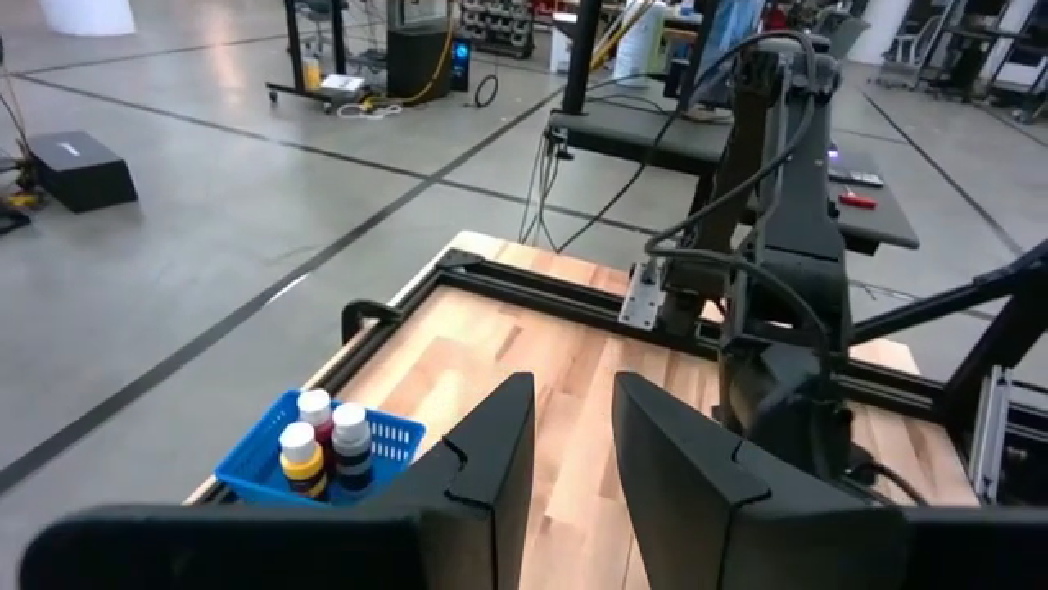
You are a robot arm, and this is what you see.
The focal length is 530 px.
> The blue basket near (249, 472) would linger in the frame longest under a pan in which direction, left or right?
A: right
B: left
B
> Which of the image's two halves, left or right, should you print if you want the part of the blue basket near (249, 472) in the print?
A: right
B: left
B
